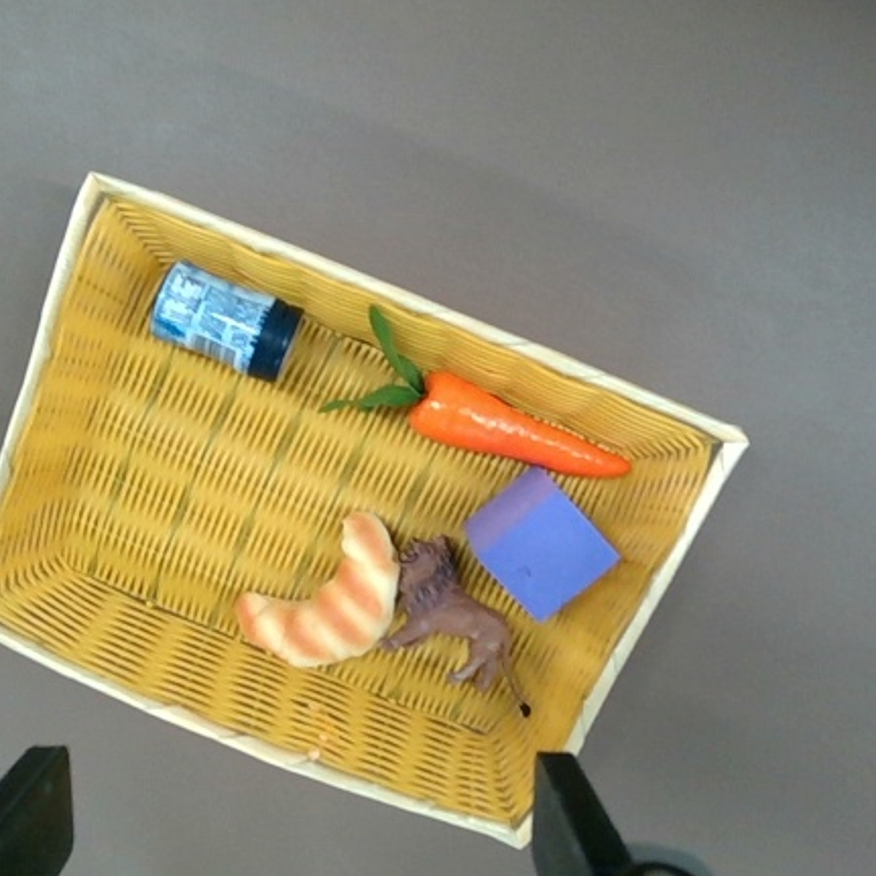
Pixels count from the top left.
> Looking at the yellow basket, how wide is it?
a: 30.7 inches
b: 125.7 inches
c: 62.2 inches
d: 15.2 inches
d
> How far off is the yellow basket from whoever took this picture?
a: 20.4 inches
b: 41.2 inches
a
